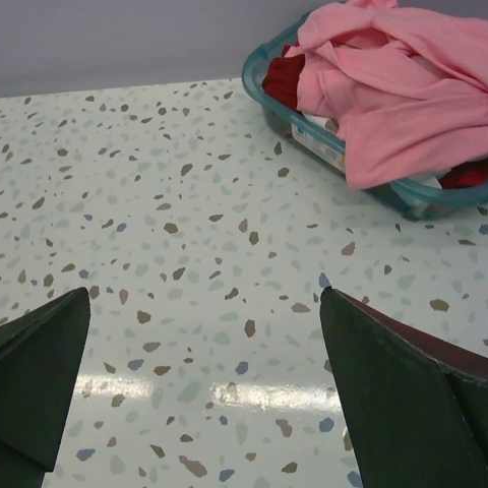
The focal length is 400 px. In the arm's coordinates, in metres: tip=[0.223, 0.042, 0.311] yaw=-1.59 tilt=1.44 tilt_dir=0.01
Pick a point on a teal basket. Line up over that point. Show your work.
Teal basket: at (439, 202)
Going straight down, the gripper lands at: (257, 425)
Gap right in the picture ≈ 0.203 m
Gap up in the picture ≈ 0.193 m
Picture right, in the arm's axes = (cos(yaw), sin(yaw)) = (cos(-1.59), sin(-1.59)) = (-0.019, -1.000)
Picture up, in the arm's axes = (-sin(yaw), cos(yaw)) = (1.000, -0.019)
Move = gap right × picture right + gap up × picture up = 0.203 × (-0.019, -1.000) + 0.193 × (1.000, -0.019) = (0.189, -0.207) m
Goal = tip + move = (0.223, 0.042) + (0.189, -0.207) = (0.412, -0.165) m
Length of the move = √(0.189² + (-0.207)²) = 0.280 m
Already lined up (within 0.02 m)? 0.280 ≥ 0.02, so no
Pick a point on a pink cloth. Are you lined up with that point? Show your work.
Pink cloth: at (421, 86)
Going straight down, the gripper lands at: (257, 425)
Gap right in the picture ≈ 0.197 m
Gap up in the picture ≈ 0.297 m
Picture right, in the arm's axes = (cos(yaw), sin(yaw)) = (cos(-1.59), sin(-1.59)) = (-0.019, -1.000)
Picture up, in the arm's axes = (-sin(yaw), cos(yaw)) = (1.000, -0.019)
Move = gap right × picture right + gap up × picture up = 0.197 × (-0.019, -1.000) + 0.297 × (1.000, -0.019) = (0.293, -0.203) m
Goal = tip + move = (0.223, 0.042) + (0.293, -0.203) = (0.516, -0.161) m
Length of the move = √(0.293² + (-0.203)²) = 0.356 m
Lined up (within 0.02 m)? 0.356 ≥ 0.02, so no
